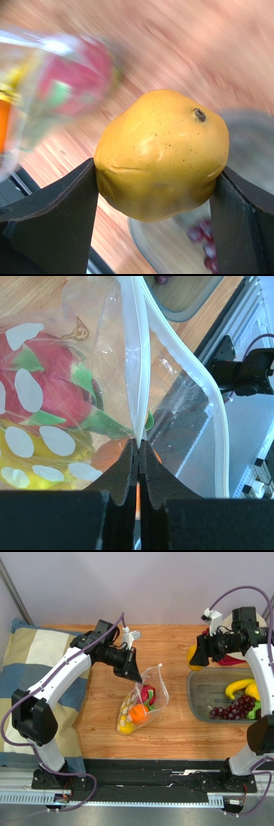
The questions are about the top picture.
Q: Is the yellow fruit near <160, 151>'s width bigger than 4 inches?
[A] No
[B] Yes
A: A
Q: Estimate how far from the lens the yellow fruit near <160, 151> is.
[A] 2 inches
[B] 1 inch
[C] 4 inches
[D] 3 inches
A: C
